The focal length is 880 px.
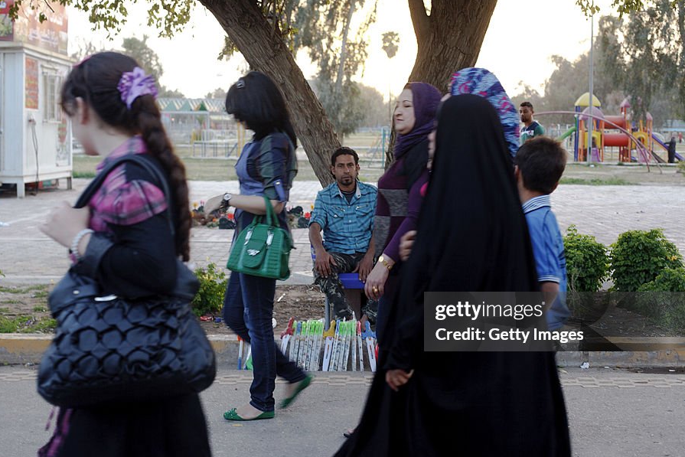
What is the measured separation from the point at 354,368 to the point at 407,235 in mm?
2966

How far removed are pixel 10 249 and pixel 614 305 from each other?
26.5ft

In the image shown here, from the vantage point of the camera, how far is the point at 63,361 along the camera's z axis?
233cm

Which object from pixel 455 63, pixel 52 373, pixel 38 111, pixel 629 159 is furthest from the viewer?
pixel 629 159

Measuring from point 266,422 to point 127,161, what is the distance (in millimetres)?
2961

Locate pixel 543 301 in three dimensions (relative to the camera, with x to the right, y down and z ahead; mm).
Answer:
(748, 270, 3271)

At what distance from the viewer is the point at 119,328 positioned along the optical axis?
2334 mm

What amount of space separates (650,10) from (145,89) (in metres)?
38.7

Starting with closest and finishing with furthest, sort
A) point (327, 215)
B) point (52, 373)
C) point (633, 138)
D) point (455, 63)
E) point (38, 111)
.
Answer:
point (52, 373), point (327, 215), point (455, 63), point (38, 111), point (633, 138)

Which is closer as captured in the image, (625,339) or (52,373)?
(52,373)

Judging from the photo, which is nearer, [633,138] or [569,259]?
[569,259]

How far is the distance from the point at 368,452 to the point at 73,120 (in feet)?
5.34

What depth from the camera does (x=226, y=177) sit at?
28909 mm

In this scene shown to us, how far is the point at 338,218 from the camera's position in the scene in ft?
21.7

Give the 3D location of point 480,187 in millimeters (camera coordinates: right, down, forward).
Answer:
(457, -135, 2924)

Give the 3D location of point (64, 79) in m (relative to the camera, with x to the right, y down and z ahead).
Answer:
(-0.84, -0.45, 2.67)

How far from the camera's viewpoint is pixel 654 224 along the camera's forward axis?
53.1 ft

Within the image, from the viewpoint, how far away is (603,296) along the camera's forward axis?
790cm

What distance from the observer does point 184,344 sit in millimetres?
2403

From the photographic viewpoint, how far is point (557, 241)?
3.88 metres

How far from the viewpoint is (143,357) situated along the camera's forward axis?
7.61 feet

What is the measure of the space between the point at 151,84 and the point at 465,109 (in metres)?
1.05
